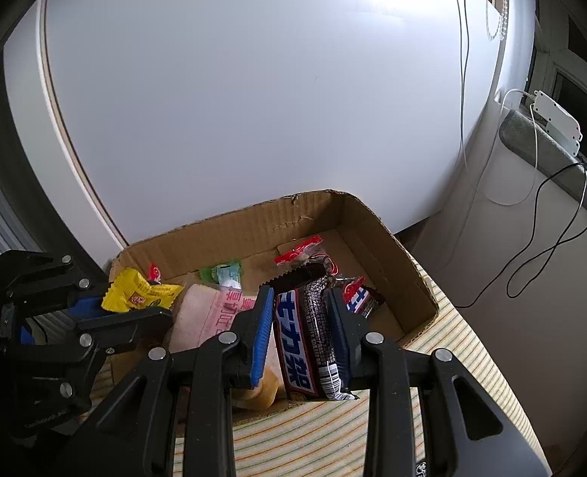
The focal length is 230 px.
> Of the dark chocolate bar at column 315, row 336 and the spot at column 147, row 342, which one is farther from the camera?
spot at column 147, row 342
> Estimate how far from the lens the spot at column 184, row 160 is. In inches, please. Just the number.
6.7
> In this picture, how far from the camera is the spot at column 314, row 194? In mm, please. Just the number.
242
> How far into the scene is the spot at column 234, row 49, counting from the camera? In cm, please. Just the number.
12.3
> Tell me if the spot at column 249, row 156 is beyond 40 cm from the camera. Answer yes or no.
No
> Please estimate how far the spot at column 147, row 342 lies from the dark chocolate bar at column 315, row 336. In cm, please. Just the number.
17.0
